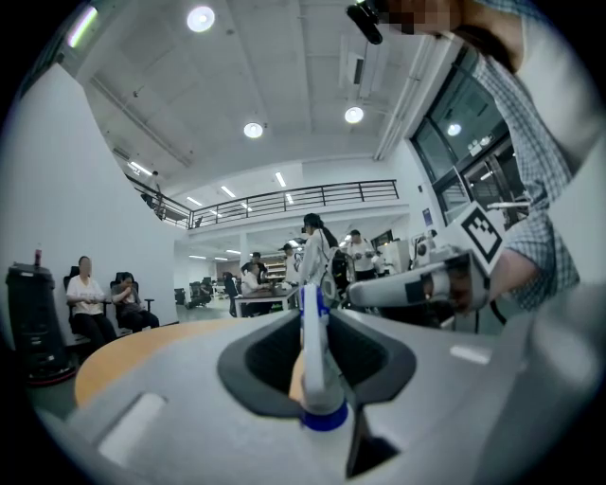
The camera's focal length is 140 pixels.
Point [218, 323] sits 647 mm from the camera.
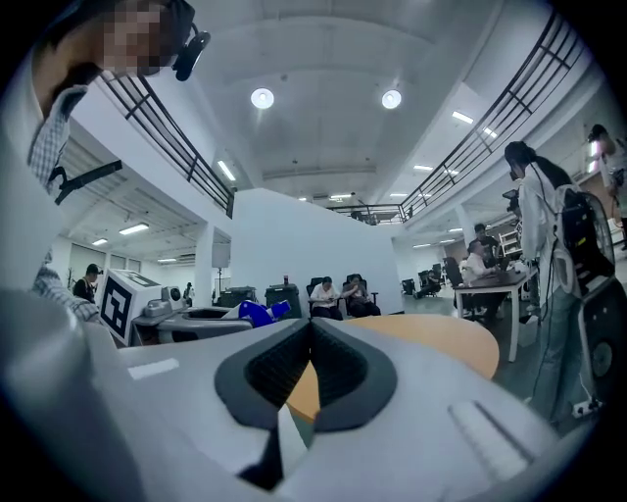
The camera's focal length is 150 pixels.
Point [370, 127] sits 2880 mm from the camera.
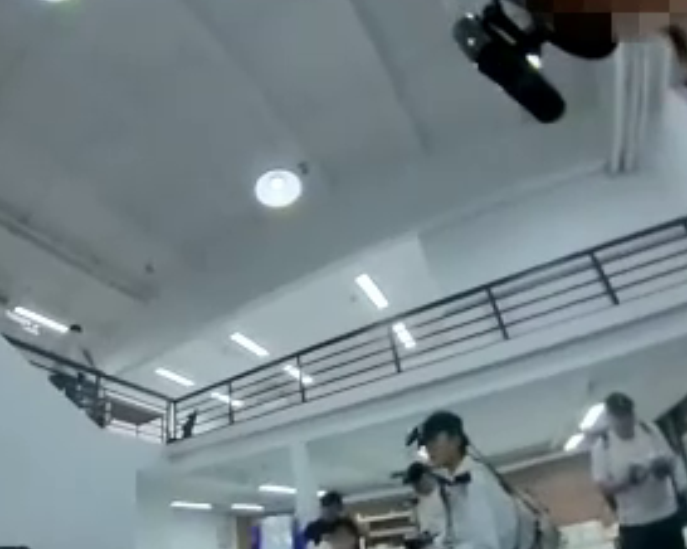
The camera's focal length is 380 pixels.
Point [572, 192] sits 3704 mm from the camera.
